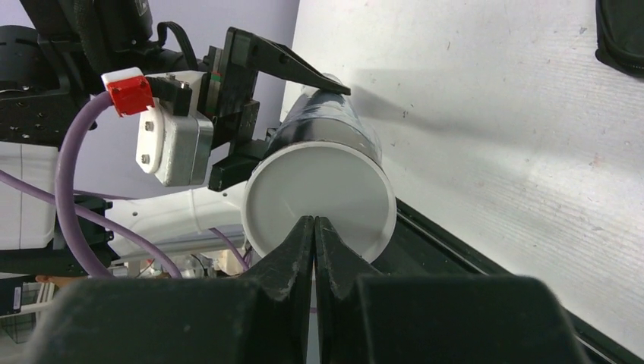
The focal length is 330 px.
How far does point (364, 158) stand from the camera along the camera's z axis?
13.6 centimetres

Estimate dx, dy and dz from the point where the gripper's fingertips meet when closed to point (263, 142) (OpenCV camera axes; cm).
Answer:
(-5.2, -5.7, 17.9)

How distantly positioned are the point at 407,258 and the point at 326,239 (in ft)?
1.143

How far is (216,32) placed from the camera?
0.666 meters

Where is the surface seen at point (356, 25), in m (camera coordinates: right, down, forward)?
(0.058, -0.246, 0.517)

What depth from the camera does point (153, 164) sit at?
0.185m

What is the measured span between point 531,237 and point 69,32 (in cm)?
40.7

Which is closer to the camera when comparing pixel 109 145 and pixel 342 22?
pixel 342 22

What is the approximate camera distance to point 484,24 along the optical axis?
336 mm

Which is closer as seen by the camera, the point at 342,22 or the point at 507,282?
the point at 507,282

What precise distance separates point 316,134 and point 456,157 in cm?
27.2

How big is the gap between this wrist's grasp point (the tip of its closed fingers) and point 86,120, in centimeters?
12.6

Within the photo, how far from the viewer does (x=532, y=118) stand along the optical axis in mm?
299

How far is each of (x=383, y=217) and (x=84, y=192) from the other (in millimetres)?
481

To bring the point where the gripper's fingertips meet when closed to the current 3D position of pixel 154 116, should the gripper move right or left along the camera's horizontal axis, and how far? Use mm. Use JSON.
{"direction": "left", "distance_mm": 87}

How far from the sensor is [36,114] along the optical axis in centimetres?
24.5

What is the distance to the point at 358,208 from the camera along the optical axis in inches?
5.71

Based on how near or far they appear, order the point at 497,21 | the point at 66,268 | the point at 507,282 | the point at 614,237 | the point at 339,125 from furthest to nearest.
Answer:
the point at 66,268
the point at 497,21
the point at 614,237
the point at 339,125
the point at 507,282

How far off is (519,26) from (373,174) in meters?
0.275

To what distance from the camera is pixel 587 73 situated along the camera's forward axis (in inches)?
10.36

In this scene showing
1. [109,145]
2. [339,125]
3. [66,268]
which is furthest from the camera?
[109,145]

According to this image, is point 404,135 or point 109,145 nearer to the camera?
point 404,135

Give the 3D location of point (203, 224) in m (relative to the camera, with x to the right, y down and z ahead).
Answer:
(-0.165, 0.062, 0.471)

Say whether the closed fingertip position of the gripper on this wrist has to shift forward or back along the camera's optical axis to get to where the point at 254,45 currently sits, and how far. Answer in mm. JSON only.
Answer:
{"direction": "forward", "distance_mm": 75}

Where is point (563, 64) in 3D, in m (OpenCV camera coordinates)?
(0.208, -0.100, 0.277)

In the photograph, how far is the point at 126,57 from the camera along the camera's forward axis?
0.244m

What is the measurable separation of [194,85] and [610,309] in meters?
0.351
